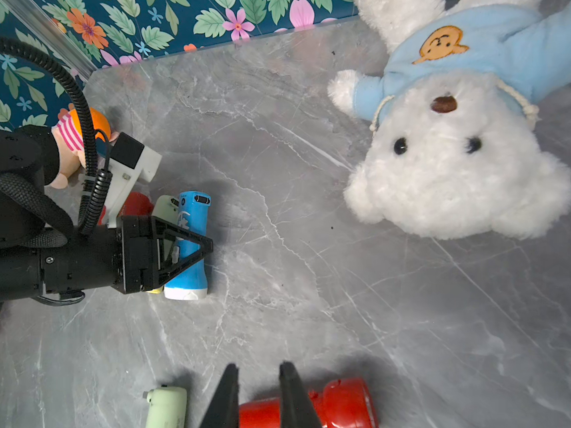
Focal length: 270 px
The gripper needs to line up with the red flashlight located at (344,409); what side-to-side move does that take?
6.8 centimeters to the right or so.

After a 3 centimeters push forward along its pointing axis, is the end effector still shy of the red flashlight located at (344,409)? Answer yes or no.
Yes.

